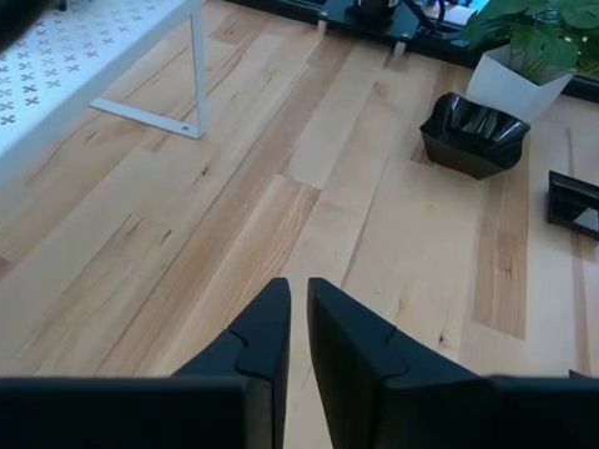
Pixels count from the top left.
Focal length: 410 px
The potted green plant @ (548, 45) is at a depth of 14.9 inches.
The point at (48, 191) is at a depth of 12.5 inches.
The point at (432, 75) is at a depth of 20.4 inches.
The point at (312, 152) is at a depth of 15.5 inches.
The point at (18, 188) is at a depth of 12.4 inches.
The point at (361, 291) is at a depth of 11.9 inches.
